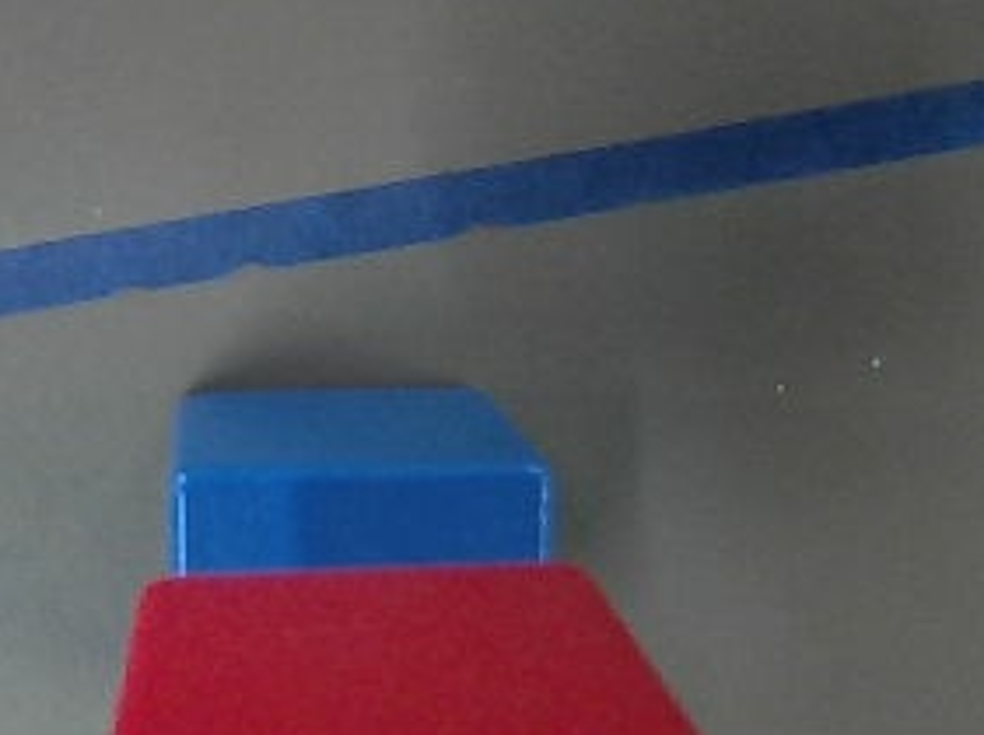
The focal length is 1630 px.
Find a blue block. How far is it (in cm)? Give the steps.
Pixel: (295, 477)
Opposite edges: (173, 484), (548, 469)
Apparent size = √((548 − 173)² + (484 − 469)²) = 375 px
True size ≈ 4.8 cm
Distance = focal length × true size / apparent size = 1630 × 4.8 / 375 = 20.9 cm
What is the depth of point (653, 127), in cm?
24.5
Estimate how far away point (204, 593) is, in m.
0.171
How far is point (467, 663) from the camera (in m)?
0.151
